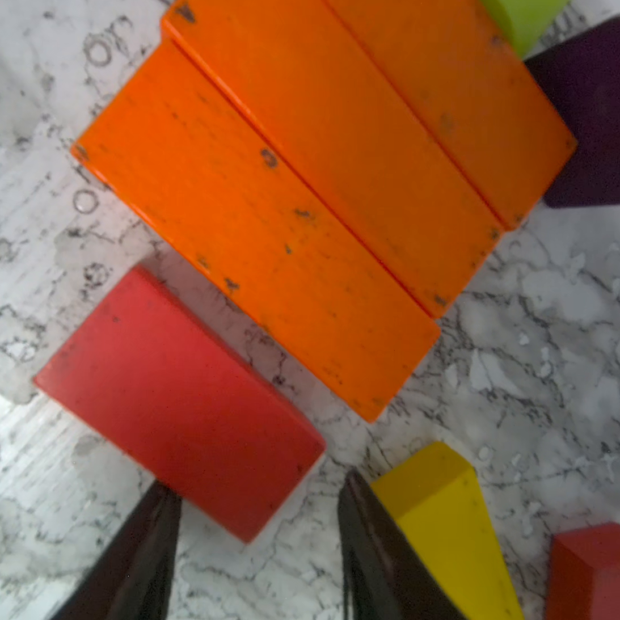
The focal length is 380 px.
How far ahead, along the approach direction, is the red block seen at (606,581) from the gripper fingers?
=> 0.6 centimeters
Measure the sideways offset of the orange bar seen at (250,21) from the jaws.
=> left 0.3 centimeters
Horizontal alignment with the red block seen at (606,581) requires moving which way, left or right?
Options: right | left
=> right
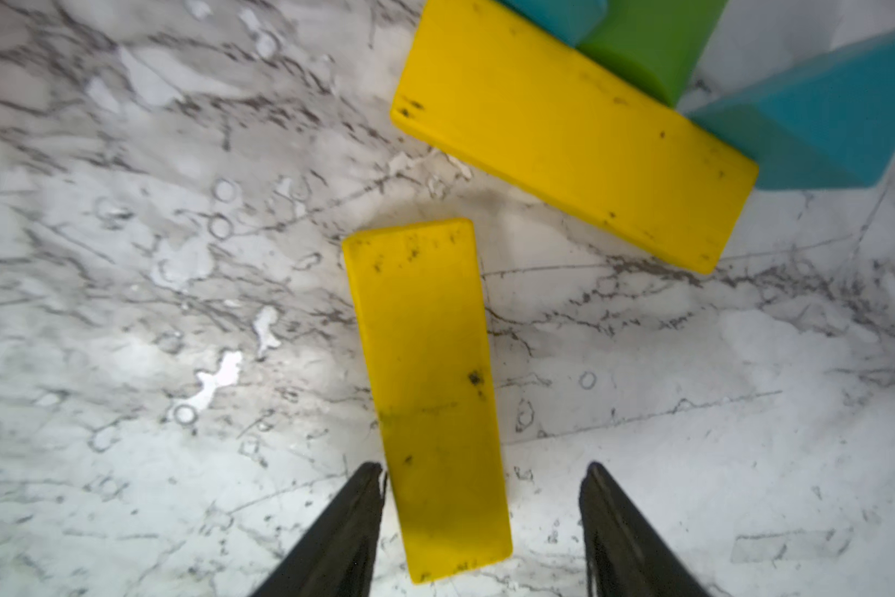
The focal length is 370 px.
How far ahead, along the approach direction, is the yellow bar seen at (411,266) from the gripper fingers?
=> 1.3 centimeters
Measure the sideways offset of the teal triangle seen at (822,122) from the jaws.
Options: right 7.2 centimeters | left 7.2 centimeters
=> right 7.2 centimeters
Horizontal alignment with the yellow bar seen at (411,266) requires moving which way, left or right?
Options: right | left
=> left
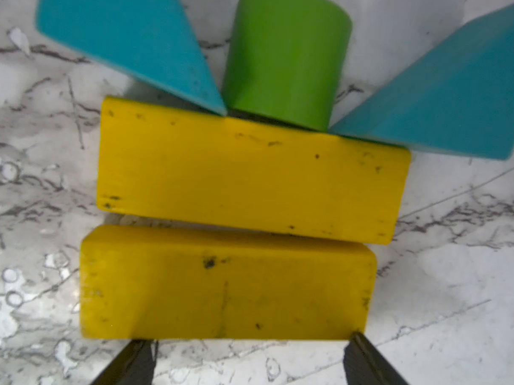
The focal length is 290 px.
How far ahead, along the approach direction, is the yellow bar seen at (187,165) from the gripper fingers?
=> 1.1 centimeters
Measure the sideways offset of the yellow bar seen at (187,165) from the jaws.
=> left 1.9 centimeters
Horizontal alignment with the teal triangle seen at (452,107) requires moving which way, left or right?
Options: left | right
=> right
